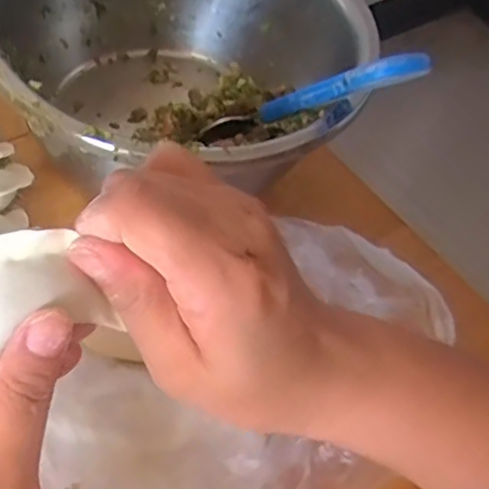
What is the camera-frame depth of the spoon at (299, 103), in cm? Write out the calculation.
Opposite edges: (198, 134), (430, 60)
Physical size across the line of sight ~ 12.5 cm
Apparent size = sqrt((430 - 198)**2 + (134 - 60)**2) = 244 px
Focal length ~ 650 px
Distance = focal length * physical size / apparent size = 650 * 12.5 / 244 = 33.3 cm
